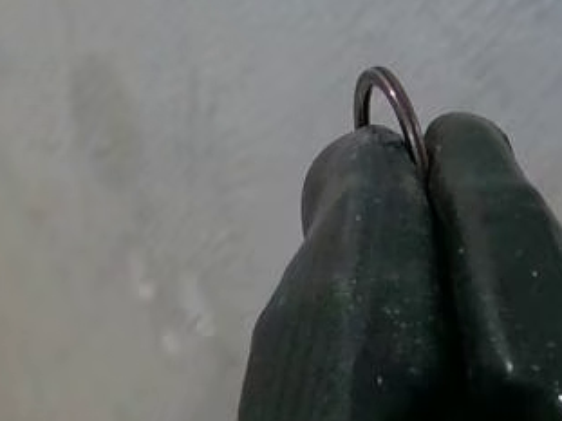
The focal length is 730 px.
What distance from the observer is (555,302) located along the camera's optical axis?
6.1cm

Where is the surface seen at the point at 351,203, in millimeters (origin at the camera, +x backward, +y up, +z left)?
(-74, 1, -7)

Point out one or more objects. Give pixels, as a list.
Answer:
- small metal key ring (389,89)

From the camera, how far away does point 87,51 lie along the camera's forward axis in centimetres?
26.9

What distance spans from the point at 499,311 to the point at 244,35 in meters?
0.14

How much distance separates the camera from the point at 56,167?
33.0 cm

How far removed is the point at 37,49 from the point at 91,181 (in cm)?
5.8

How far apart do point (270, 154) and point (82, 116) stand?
4.66 inches

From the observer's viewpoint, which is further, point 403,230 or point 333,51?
point 333,51

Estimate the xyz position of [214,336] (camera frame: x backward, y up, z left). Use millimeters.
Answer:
(-263, -43, 22)

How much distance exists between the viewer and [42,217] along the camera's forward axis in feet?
1.20

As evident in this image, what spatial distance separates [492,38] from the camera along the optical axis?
136 millimetres

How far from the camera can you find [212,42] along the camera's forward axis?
0.672 feet

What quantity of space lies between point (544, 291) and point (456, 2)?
0.304 feet

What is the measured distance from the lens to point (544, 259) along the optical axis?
65 mm

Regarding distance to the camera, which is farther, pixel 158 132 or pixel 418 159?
pixel 158 132

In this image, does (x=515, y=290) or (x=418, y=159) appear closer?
(x=515, y=290)

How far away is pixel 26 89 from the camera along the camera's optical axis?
32.7 centimetres
